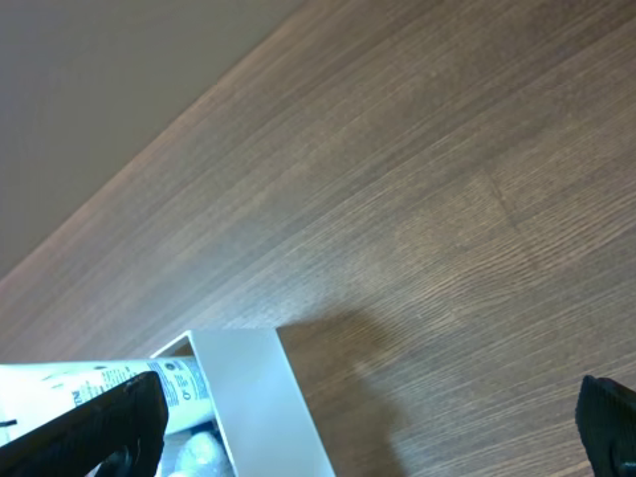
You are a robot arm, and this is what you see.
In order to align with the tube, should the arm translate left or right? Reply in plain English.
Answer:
With the gripper as reference, the tube sits to the left.
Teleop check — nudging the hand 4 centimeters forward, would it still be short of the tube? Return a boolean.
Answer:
true
